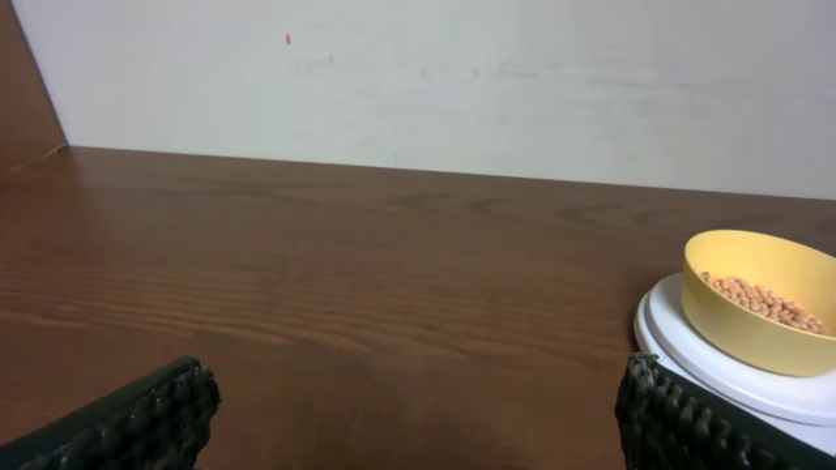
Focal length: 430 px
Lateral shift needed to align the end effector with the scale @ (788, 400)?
Right: 22.3 cm
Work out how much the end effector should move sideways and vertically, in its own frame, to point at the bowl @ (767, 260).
Right: 26.7 cm, down: 8.7 cm
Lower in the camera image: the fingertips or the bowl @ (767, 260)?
The fingertips
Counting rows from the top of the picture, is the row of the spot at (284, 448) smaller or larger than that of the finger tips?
Larger
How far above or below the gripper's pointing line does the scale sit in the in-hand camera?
Down: 12.9 cm
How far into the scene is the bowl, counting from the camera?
~32.3 cm
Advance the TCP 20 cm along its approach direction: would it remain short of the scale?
No
